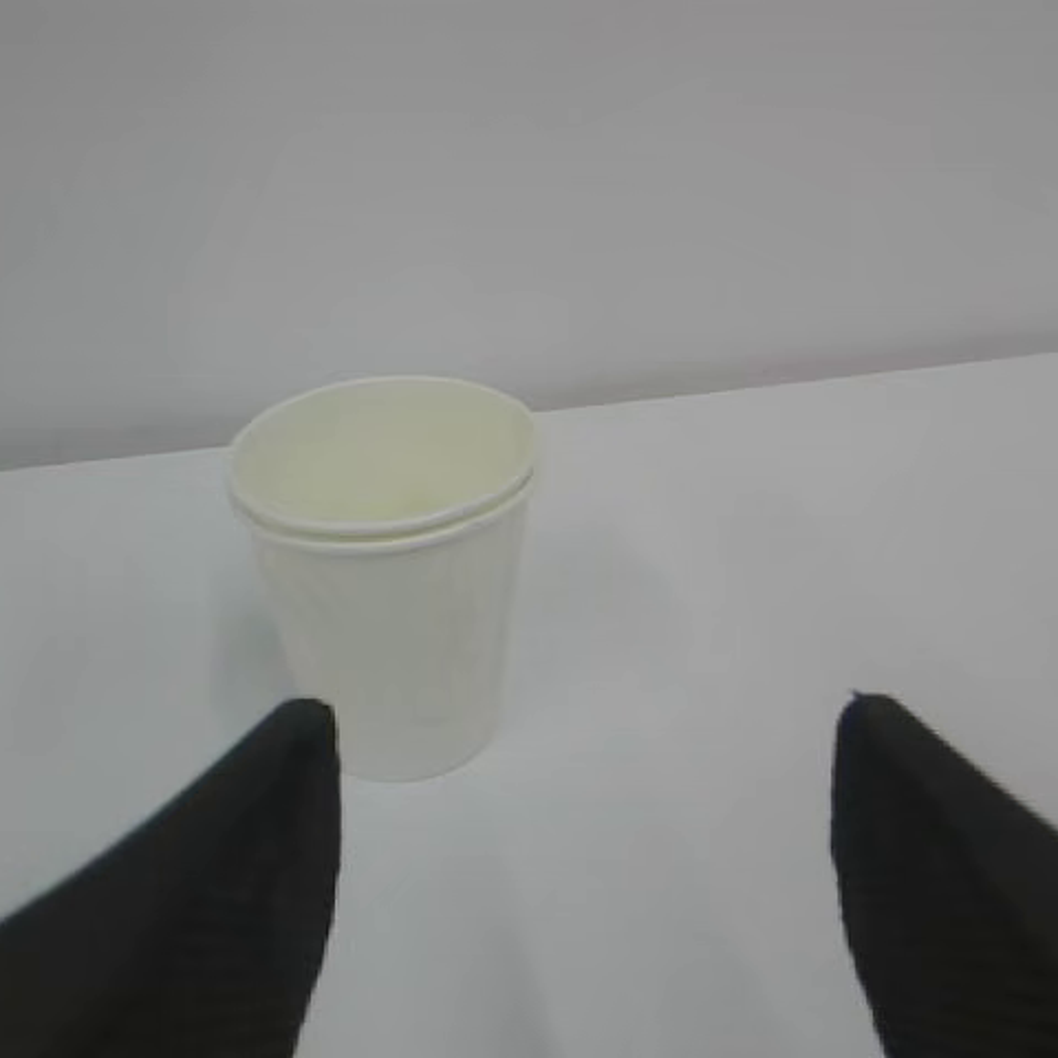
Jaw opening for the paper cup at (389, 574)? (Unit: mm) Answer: Approximately 60 millimeters.
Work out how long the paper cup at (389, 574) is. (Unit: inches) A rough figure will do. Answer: Approximately 4 inches.
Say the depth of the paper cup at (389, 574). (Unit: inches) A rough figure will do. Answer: The depth is 9 inches.
